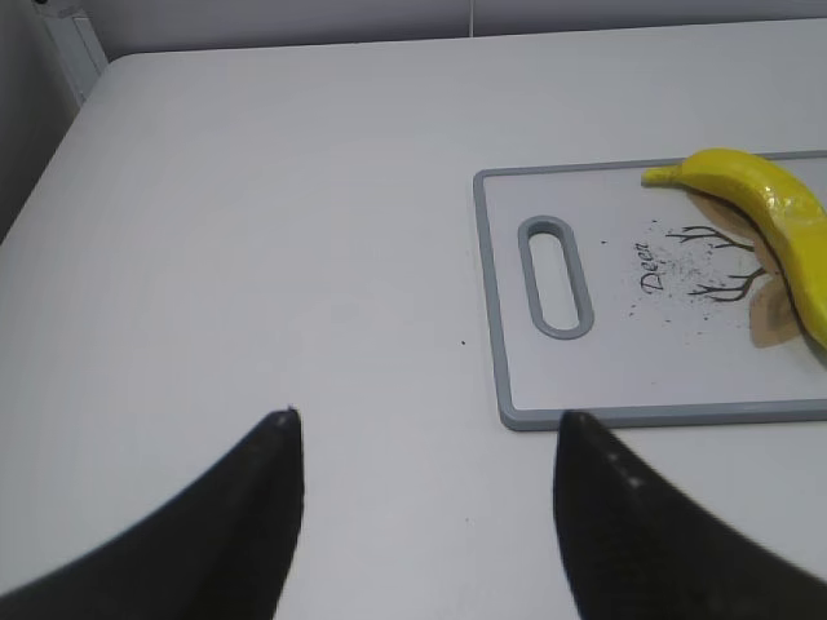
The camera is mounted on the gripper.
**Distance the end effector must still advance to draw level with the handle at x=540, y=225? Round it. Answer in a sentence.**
Along the tool axis, the handle at x=540, y=225 sits beyond the tool tip by 35 centimeters.

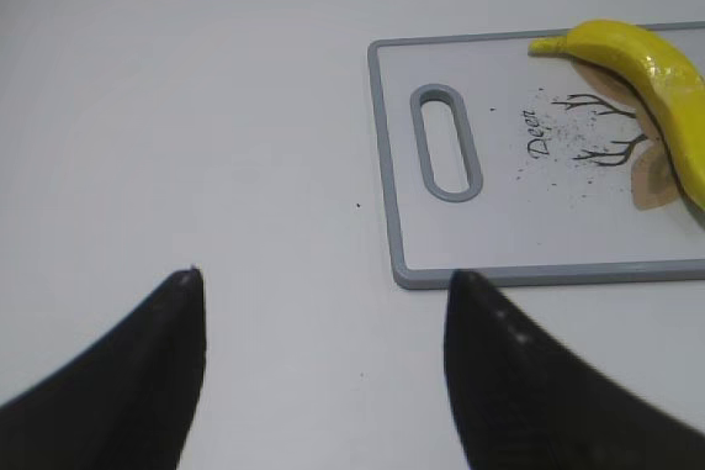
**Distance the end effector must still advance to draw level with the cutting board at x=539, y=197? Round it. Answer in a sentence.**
Along the tool axis, the cutting board at x=539, y=197 sits beyond the tool tip by 26 centimeters.

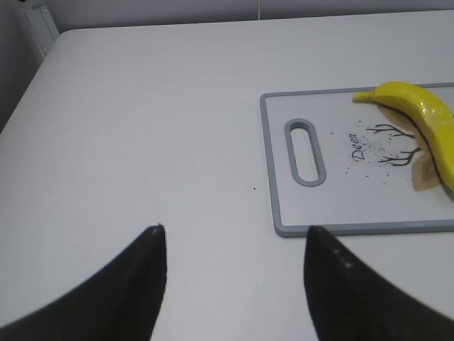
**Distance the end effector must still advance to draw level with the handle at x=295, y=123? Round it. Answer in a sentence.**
Along the tool axis, the handle at x=295, y=123 sits beyond the tool tip by 35 centimeters.

